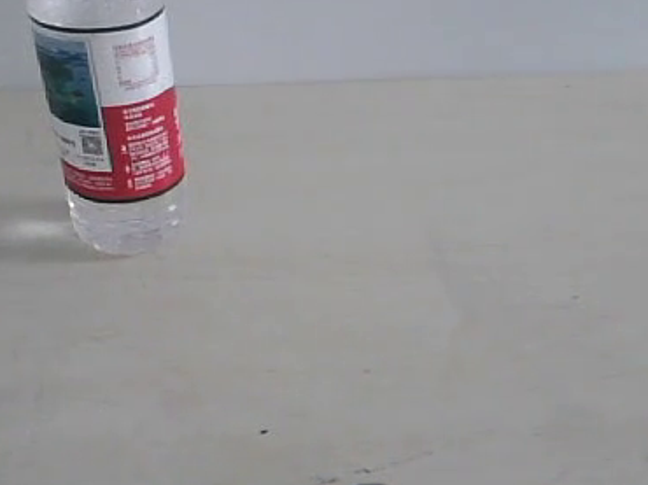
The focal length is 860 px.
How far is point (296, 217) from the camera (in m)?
0.501
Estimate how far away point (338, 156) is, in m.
0.564
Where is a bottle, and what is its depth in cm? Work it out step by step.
Location: (97, 13)
Endpoints: (47, 99), (172, 79)
Apparent size = √((172 - 47)² + (99 - 79)²) = 127 px
Actual size ≈ 6.0 cm
Distance = focal length · actual size / apparent size = 860 · 6.0 / 127 = 40.6 cm
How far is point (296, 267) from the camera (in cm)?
46.1
